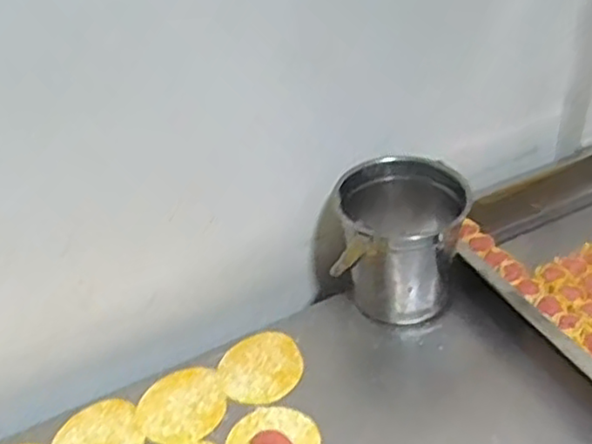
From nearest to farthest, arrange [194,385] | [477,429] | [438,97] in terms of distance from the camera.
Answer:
[477,429], [194,385], [438,97]

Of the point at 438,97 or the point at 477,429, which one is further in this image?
the point at 438,97

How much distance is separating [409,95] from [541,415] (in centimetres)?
41.0

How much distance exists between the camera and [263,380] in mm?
672

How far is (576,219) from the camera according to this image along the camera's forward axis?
2.823 ft

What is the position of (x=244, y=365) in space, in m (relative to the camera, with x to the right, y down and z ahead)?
(-0.052, 0.144, 0.688)

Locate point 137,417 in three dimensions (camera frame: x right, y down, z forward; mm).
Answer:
(-150, 185, 651)

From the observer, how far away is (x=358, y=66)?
836 millimetres

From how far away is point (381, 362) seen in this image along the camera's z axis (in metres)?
0.687

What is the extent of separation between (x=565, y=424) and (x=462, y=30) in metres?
0.451

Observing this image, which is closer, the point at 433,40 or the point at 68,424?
the point at 68,424

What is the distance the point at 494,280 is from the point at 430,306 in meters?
0.069

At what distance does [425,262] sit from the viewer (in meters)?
0.668

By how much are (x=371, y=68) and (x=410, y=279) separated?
29.0 cm

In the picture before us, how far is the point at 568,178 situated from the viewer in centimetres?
83.3

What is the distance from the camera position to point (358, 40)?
81.9 centimetres

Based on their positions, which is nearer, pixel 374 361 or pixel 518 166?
pixel 374 361

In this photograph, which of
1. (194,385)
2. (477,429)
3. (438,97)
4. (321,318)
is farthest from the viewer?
(438,97)

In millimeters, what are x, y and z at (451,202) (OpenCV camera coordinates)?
(161, -20, 704)

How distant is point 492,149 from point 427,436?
1.261ft

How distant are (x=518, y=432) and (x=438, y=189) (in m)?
0.247

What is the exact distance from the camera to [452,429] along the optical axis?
2.005 feet

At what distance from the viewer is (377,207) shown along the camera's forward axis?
72.9 centimetres
